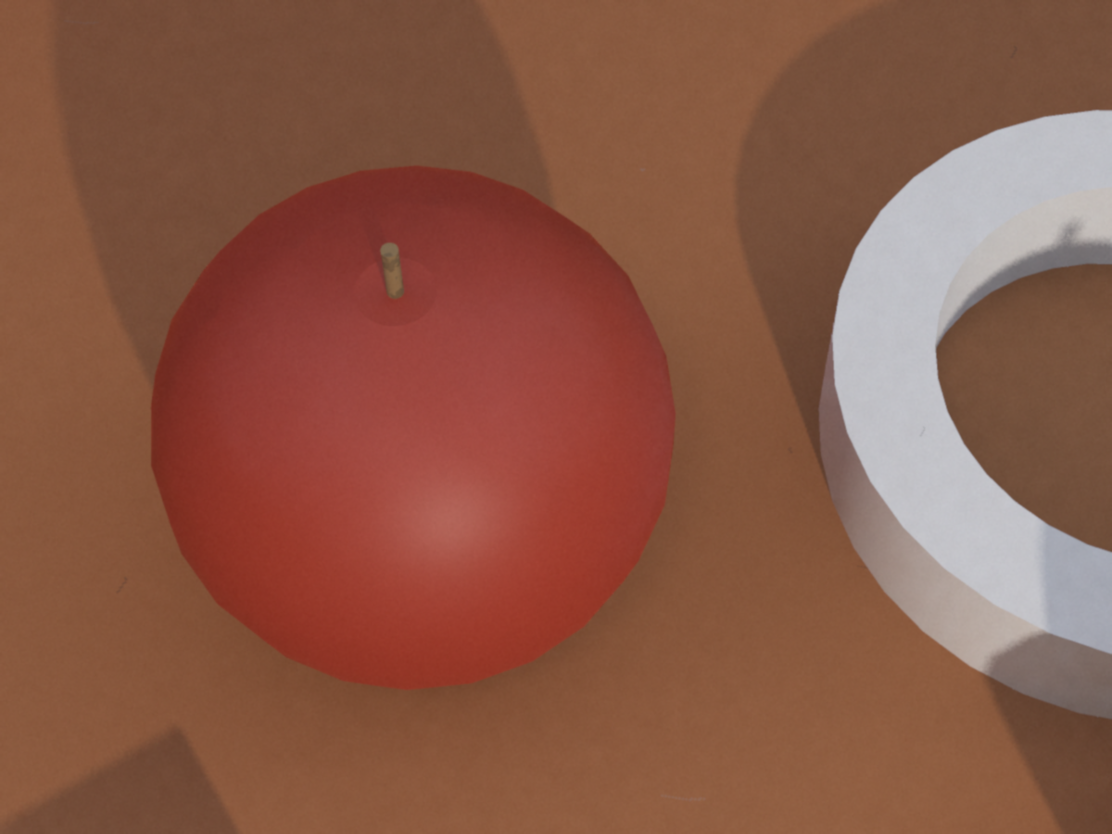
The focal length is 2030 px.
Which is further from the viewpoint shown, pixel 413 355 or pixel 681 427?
pixel 681 427

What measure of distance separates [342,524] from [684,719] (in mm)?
82

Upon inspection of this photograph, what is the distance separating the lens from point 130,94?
40.8cm

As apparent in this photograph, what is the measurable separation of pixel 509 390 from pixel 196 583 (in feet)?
0.301

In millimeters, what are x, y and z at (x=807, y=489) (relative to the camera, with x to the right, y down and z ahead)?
(45, 13, 360)

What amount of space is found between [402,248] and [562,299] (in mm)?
24

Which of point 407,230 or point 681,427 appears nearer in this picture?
point 407,230

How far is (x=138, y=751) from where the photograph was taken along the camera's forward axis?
336 mm

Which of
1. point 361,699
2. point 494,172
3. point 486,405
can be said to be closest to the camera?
point 486,405

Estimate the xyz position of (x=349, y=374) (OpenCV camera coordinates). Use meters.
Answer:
(-0.029, -0.006, 0.285)

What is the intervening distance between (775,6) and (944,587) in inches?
5.68

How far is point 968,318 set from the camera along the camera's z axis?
0.378 m

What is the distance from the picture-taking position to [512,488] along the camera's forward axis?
11.29 inches

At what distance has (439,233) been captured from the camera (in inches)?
11.69

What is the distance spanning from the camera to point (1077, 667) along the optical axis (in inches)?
12.78

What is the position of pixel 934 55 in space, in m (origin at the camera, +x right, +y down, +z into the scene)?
(0.077, -0.073, 0.411)

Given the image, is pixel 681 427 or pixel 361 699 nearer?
pixel 361 699

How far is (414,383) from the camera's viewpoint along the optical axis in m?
0.284

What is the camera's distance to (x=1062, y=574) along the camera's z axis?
324mm

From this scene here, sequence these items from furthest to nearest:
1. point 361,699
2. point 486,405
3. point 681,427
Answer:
point 681,427
point 361,699
point 486,405

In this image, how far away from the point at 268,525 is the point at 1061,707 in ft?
0.455

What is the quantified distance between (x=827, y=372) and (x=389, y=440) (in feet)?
0.330

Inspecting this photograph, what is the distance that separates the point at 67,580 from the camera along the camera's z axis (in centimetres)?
35.2
